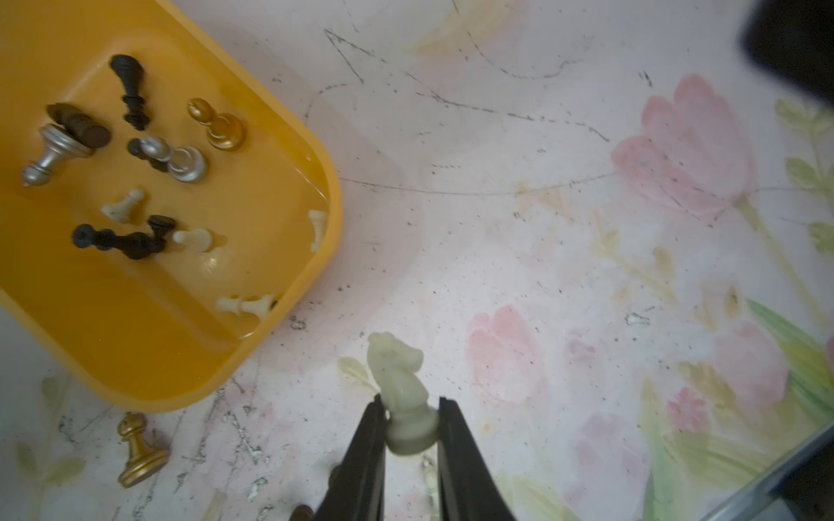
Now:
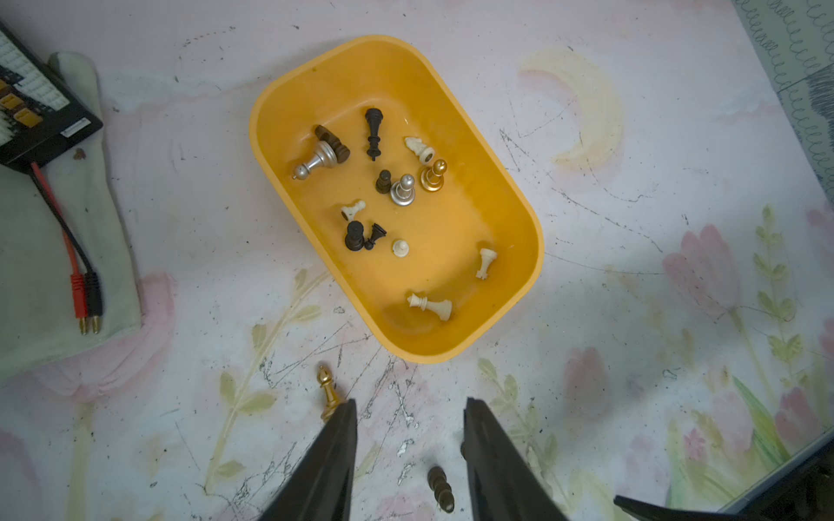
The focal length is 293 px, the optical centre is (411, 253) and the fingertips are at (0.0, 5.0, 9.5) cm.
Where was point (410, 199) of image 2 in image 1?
[194, 170]
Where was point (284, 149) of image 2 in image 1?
[19, 148]
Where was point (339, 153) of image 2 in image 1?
[80, 134]
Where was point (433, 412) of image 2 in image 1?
[286, 439]
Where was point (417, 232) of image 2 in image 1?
[223, 212]
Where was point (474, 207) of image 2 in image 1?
[291, 157]
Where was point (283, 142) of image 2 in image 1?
[16, 140]
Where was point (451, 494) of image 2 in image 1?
out of view
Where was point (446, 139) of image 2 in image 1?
[223, 74]
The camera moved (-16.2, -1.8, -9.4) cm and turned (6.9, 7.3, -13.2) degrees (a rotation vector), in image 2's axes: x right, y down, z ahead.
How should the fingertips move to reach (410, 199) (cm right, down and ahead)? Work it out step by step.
Same point in image 1: (194, 170)
Lens distortion: small
With the camera's turn undone = (194, 170) rotated by (-6.9, -7.3, 13.2) degrees = (164, 146)
Shift in x = 164 − 410 = -246 px
Pixels from centre = 164 − 411 = -247 px
Depth = (focal length × move right − pixels from centre × move ahead) / shift = (293 × (-16.2) − (-247) × (-9.4)) / (-246) = (-4746.6 − 2321.8) / (-246) = -7068.4 / (-246) = 28.7 cm
Right of the camera ≈ -0.1 cm
Down from the camera ≈ -5.0 cm
From the fingertips = (right, down, depth) − fingertips = (-0.1, -5.0, 28.7) − (0.0, 5.0, 9.5) = (-0.1, -10.0, 19.2) cm
Between the fingers? no
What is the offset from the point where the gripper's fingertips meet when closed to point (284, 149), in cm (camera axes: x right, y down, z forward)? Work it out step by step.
Same point in image 1: (19, 148)
Lens distortion: small
With the camera's turn undone = (19, 148) rotated by (-6.9, -7.3, 13.2) degrees = (-38, 68)
Shift in x = -38 − 284 = -322 px
Pixels from centre = -38 − 411 = -449 px
Depth = (focal length × move right − pixels from centre × move ahead) / shift = (293 × (-16.2) − (-449) × (-9.4)) / (-322) = (-4746.6 − 4220.6) / (-322) = -8967.2 / (-322) = 27.8 cm
Right of the camera ≈ -12.1 cm
Down from the camera ≈ -9.3 cm
From the fingertips = (right, down, depth) − fingertips = (-12.1, -9.3, 27.8) − (0.0, 5.0, 9.5) = (-12.1, -14.3, 18.3) cm
Between the fingers? no
